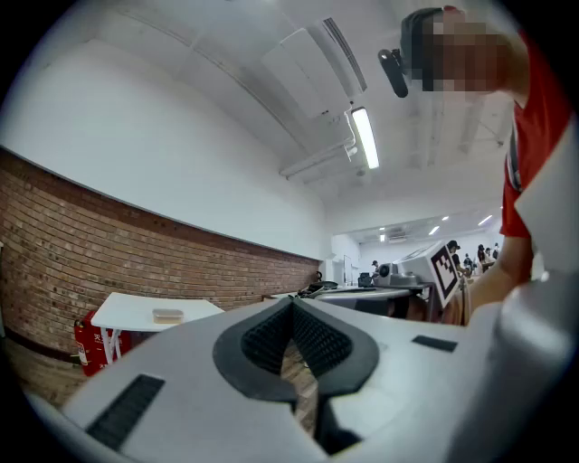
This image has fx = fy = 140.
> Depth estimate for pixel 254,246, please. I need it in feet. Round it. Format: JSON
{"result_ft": 6}
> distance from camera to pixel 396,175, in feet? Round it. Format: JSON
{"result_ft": 9}
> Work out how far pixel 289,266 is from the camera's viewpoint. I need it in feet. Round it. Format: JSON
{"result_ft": 8}
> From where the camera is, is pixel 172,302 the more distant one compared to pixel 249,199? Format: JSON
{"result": false}
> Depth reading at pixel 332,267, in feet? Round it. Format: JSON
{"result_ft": 12}
